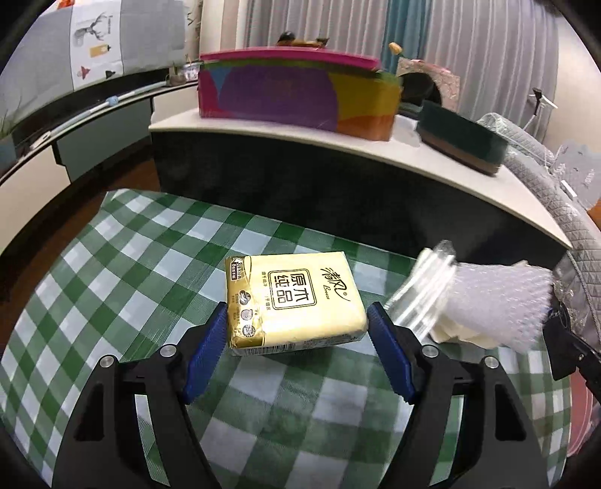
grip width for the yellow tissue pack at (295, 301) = 6.9 cm
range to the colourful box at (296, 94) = 19.6 cm
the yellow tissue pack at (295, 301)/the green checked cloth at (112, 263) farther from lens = the green checked cloth
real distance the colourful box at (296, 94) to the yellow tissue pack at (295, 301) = 19.7 cm
